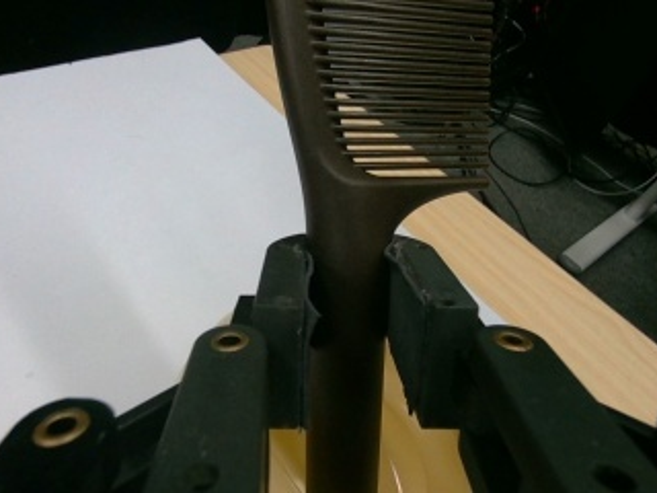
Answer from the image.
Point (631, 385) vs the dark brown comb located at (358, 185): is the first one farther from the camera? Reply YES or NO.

YES

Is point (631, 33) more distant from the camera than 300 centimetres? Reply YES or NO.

NO

